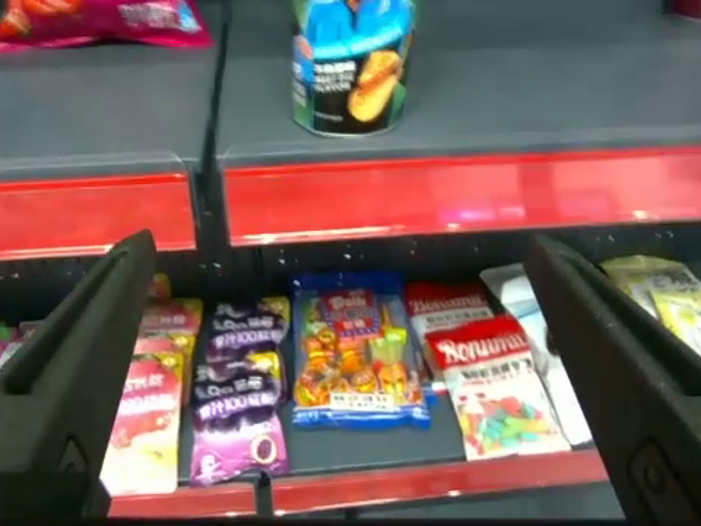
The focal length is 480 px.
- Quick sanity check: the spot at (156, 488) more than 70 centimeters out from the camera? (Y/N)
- N
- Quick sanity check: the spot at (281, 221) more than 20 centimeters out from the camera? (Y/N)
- Y
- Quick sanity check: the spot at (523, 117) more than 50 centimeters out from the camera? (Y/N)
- N
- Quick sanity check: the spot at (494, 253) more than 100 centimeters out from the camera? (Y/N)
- N
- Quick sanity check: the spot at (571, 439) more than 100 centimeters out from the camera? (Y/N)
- N
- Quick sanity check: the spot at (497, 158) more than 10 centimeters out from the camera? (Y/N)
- Y
